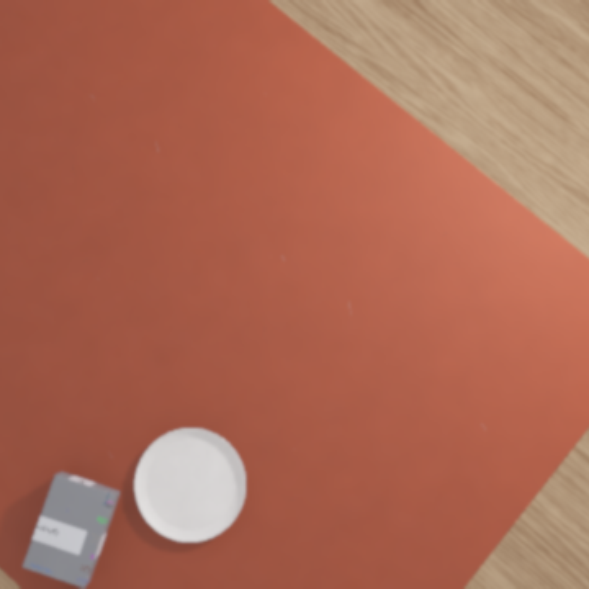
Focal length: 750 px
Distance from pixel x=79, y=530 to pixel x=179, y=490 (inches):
6 inches
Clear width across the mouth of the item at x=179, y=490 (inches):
6 inches
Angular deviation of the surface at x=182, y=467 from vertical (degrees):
90 degrees
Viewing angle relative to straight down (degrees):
9 degrees
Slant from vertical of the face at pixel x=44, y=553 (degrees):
90 degrees
